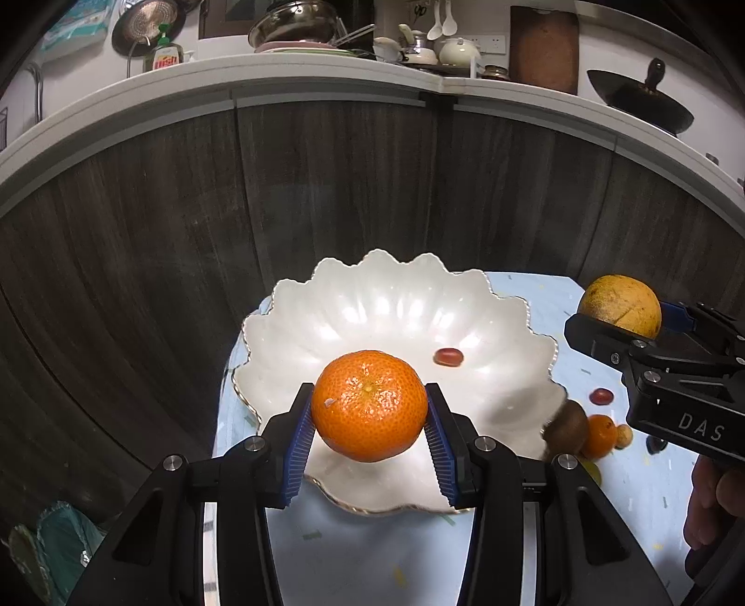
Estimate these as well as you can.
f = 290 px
Question: What's the distance from my viewpoint to the white scalloped bowl? I need it in centimetres. Just the number.
Answer: 30.4

Question: the depth at the tangerine? I need it in centimetres. Just the number.
Answer: 9.2

Question: how far away is the small red fruit from the camera in this shot
I need it in centimetres. Just the number.
Answer: 28.3

Question: Measure the width of the tangerine from the image. I need it in centimetres. Just the number.
Answer: 4.2

